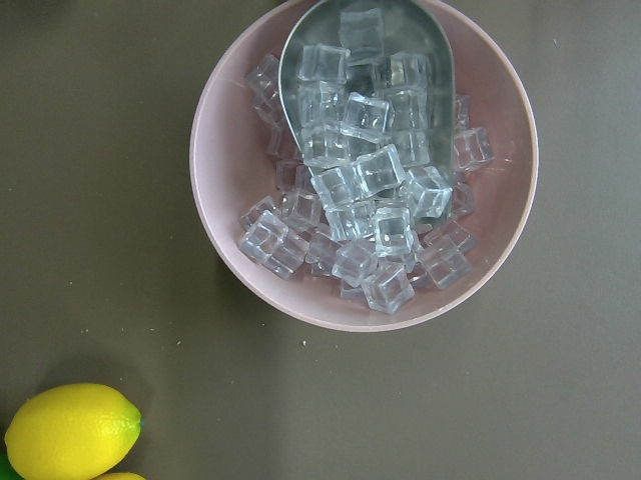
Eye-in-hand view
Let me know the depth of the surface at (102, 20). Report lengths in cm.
I'd say 36.9 centimeters.
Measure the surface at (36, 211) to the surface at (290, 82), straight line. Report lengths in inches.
About 9.5 inches.
